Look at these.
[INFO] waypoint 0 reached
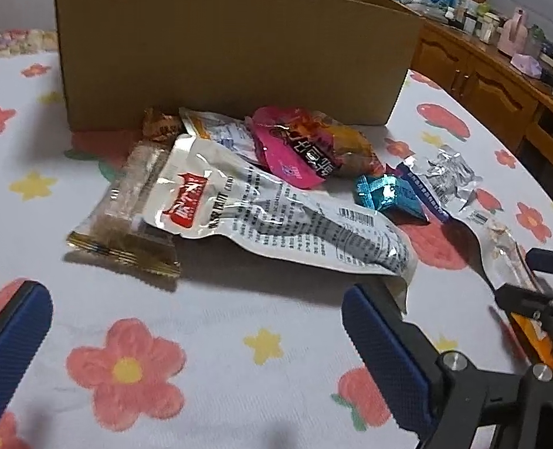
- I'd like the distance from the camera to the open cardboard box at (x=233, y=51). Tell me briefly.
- It's 9.5 inches away.
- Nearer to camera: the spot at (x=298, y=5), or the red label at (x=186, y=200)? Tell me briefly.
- It's the red label at (x=186, y=200).
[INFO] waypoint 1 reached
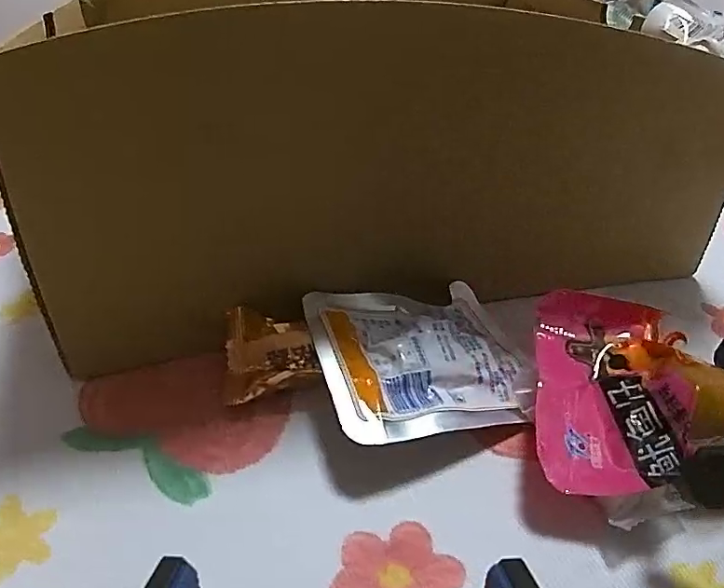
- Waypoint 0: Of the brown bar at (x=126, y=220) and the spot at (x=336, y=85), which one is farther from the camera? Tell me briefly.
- That would be the spot at (x=336, y=85).
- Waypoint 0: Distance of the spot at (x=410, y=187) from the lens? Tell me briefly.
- Close to 10.6 inches.
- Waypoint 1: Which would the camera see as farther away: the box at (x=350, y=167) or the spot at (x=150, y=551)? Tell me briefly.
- The more distant is the box at (x=350, y=167).
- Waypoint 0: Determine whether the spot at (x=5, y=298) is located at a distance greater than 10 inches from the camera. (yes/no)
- No
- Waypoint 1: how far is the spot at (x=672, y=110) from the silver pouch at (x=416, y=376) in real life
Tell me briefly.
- Somewhere around 6.0 inches.
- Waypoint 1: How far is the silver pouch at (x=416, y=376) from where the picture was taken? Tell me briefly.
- Somewhere near 6.8 inches.
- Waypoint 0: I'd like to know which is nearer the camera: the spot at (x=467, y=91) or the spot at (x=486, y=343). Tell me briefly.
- The spot at (x=486, y=343) is closer.
